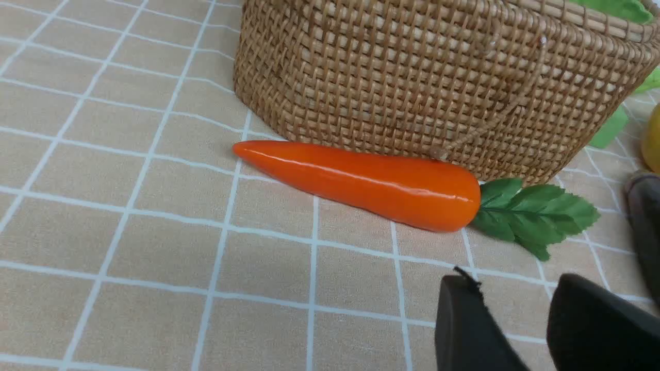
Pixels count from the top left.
* **the point at [232, 341] depth:** 20.1 cm
* **the point at [387, 134] depth from viewpoint:** 28.0 cm
* **depth of the point at [628, 191]:** 36.7 cm
* **nearest pick (the point at [161, 37], the point at [237, 258]):** The point at [237, 258]
